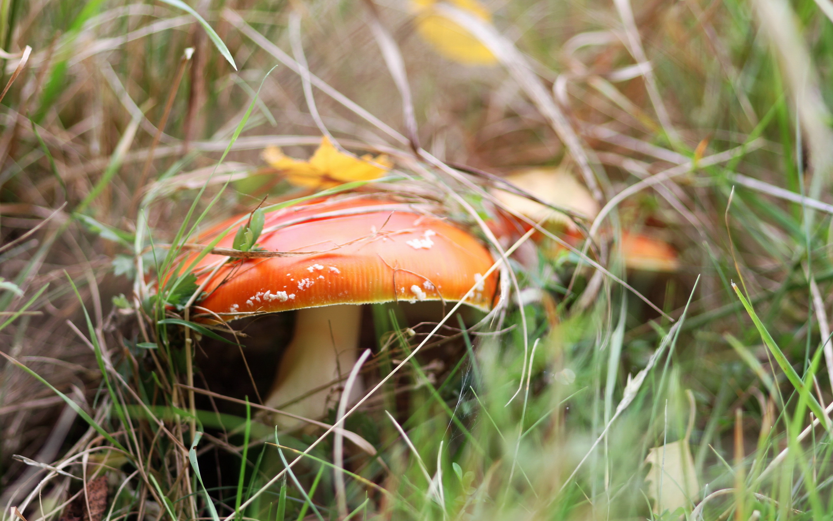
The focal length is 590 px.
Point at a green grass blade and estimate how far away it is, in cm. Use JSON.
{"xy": [243, 460], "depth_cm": 18.0}
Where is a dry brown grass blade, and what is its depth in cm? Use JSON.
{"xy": [308, 420], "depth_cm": 20.1}
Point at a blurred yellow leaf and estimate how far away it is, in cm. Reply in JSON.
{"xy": [326, 166], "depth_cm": 24.8}
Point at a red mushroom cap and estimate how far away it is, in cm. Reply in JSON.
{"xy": [350, 258], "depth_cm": 19.5}
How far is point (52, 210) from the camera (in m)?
0.291
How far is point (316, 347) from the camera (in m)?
0.247
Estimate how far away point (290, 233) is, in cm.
20.8
